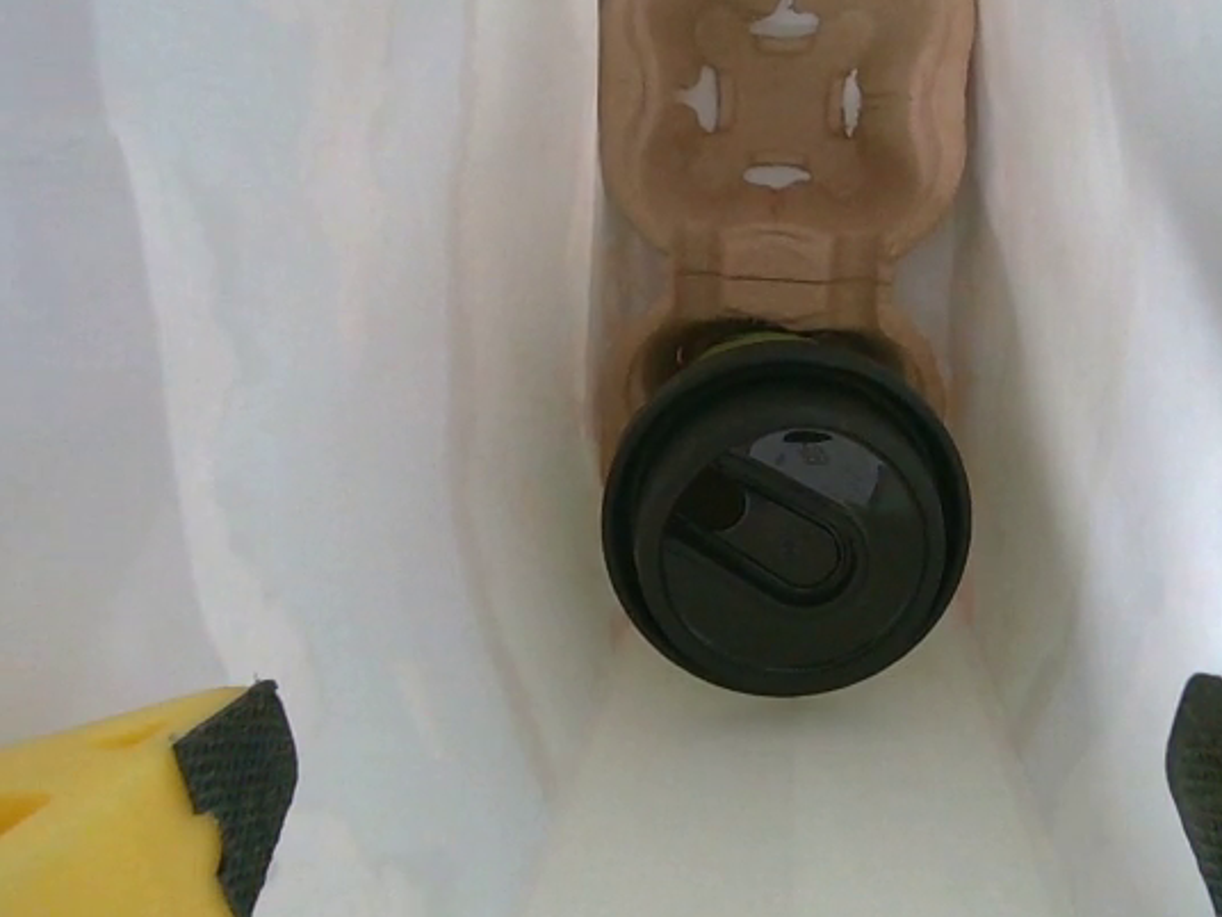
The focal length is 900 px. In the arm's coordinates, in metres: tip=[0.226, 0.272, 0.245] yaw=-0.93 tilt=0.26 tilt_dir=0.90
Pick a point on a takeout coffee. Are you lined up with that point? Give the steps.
Takeout coffee: pixel (787, 521)
Where the gripper would land: (758, 448)
Gap right in the image ≈ 0.006 m
Gap up in the image ≈ -0.017 m
Image right, in the arm's axes = (cos(yaw), sin(yaw)) = (cos(-0.93), sin(-0.93)) = (0.598, -0.802)
Image up, in the arm's axes = (-sin(yaw), cos(yaw)) = (0.802, 0.598)
Move = gap right × image right + gap up × image up = 0.006 × (0.598, -0.802) + (-0.017) × (0.802, 0.598) = (-0.010, -0.015) m
Goal = tip + move = (0.226, 0.272) + (-0.010, -0.015) = (0.216, 0.257) m
Length of the move = √((-0.010)² + (-0.015)²) = 0.018 m
Lined up (within 0.02 m)? 0.018 < 0.02, so yes
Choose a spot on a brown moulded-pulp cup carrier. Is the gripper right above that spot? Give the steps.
Brown moulded-pulp cup carrier: pixel (783, 69)
Where the gripper would land: (758, 448)
Gap right in the image ≈ 0.005 m
Gap up in the image ≈ 0.096 m
Image right, in the arm's axes = (cos(yaw), sin(yaw)) = (cos(-0.93), sin(-0.93)) = (0.598, -0.802)
Image up, in the arm's axes = (-sin(yaw), cos(yaw)) = (0.802, 0.598)
Move = gap right × image right + gap up × image up = 0.005 × (0.598, -0.802) + 0.096 × (0.802, 0.598) = (0.080, 0.053) m
Goal = tip + move = (0.226, 0.272) + (0.080, 0.053) = (0.306, 0.325) m
Length of the move = √(0.080² + 0.053²) = 0.096 m
Lined up (within 0.02 m)? 0.096 ≥ 0.02, so no
